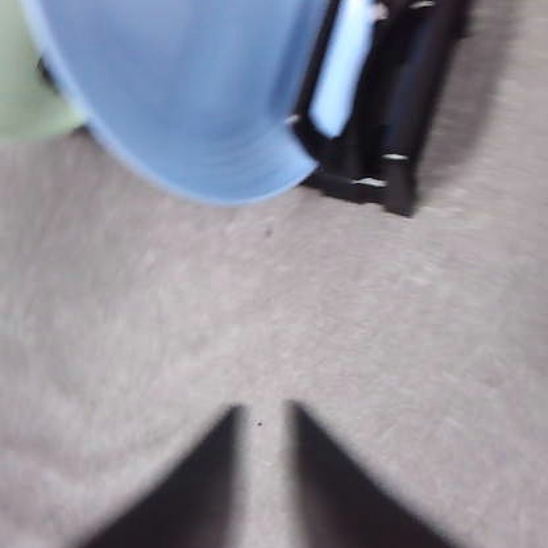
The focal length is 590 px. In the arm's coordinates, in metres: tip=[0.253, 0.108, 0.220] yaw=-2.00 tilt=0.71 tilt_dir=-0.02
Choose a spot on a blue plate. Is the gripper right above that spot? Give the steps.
Blue plate: pixel (189, 71)
Where the gripper would land: (385, 436)
Gap right in the picture ~ -0.072 m
Gap up in the picture ~ 0.164 m
Picture right, in the arm's axes = (cos(yaw), sin(yaw)) = (cos(-2.00), sin(-2.00)) = (-0.416, -0.909)
Picture up, in the arm's axes = (-sin(yaw), cos(yaw)) = (0.909, -0.416)
Move = gap right * picture right + gap up * picture up = -0.072 * (-0.416, -0.909) + 0.164 * (0.909, -0.416) = (0.179, -0.003) m
Goal = tip + move = (0.253, 0.108) + (0.179, -0.003) = (0.432, 0.105) m
Distance to move = sqrt(0.179**2 + (-0.003)**2) = 0.179 m
Lined up (within 0.02 m)? 0.179 >= 0.02, so no
